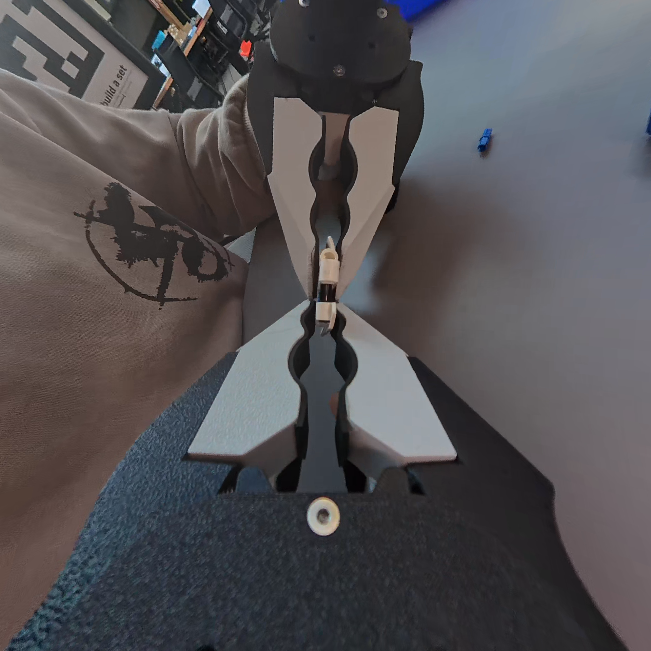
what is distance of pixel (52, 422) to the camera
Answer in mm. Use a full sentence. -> Pixel (52, 422) is at a depth of 172 millimetres.
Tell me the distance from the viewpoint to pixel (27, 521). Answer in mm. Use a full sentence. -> The distance between the lens and pixel (27, 521) is 152 millimetres.
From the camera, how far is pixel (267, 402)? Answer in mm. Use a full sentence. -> Pixel (267, 402) sits 76 millimetres from the camera.
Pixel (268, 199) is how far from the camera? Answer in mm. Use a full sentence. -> From the viewpoint of this photo, pixel (268, 199) is 297 millimetres away.
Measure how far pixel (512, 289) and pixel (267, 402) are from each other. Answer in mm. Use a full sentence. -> Pixel (512, 289) and pixel (267, 402) are 128 millimetres apart.
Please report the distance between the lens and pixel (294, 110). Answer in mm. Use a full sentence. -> The distance between the lens and pixel (294, 110) is 138 millimetres.
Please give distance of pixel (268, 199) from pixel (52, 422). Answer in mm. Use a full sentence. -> A string stretched from pixel (268, 199) to pixel (52, 422) would measure 259 millimetres.
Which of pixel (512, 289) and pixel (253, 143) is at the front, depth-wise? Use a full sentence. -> Out of pixel (512, 289) and pixel (253, 143), closest to the camera is pixel (512, 289).
